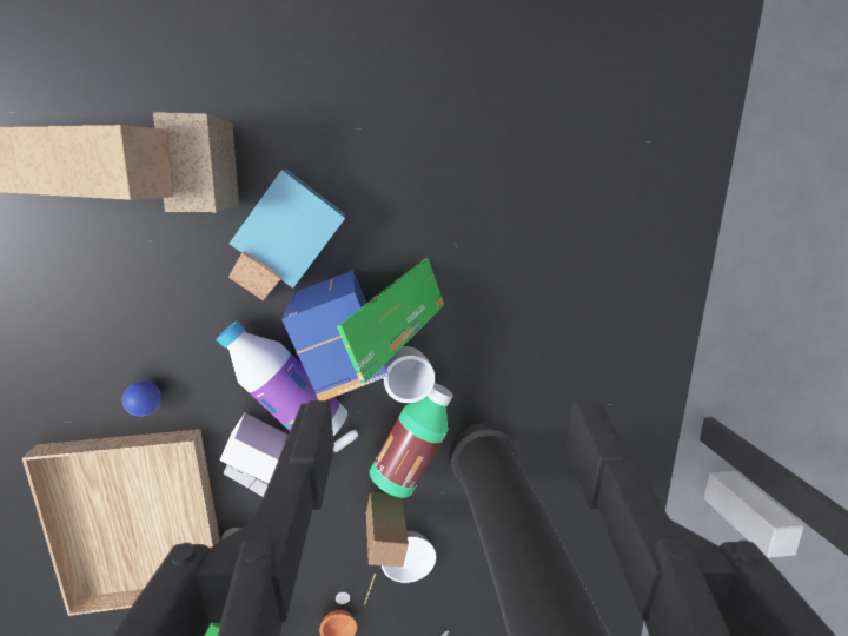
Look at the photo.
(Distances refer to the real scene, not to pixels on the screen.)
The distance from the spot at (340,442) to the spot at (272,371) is 5.8 inches.
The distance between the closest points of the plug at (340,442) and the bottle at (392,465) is 1.3 inches.
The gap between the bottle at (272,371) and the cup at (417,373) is 2.4 inches.
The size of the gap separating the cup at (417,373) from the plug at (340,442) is 3.4 inches.
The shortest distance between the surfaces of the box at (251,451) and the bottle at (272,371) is 0.8 inches.
